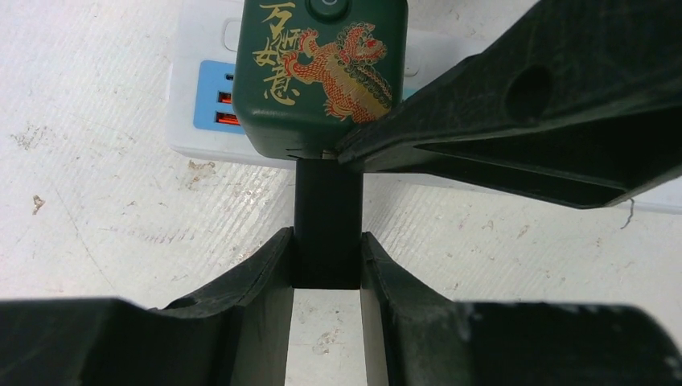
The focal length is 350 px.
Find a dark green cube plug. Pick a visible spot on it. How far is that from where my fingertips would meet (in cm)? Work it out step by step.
Where the fingertips would meet: at (327, 236), depth: about 14.9 cm
Dark green cube plug: at (320, 54), depth: about 11.4 cm
Ahead = object depth - fingertip depth = 11.4 - 14.9 = -3.5 cm
Right of the fingertips: about -0.1 cm
Down from the fingertips: about -6.4 cm
Distance = sqrt(ahead^2 + right^2 + down^2) = sqrt((-3.5)^2 + (-0.1)^2 + (-6.4)^2) = 7.3 cm
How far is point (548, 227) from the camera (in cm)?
22.8
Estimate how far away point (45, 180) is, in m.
0.202
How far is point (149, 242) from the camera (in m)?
0.211
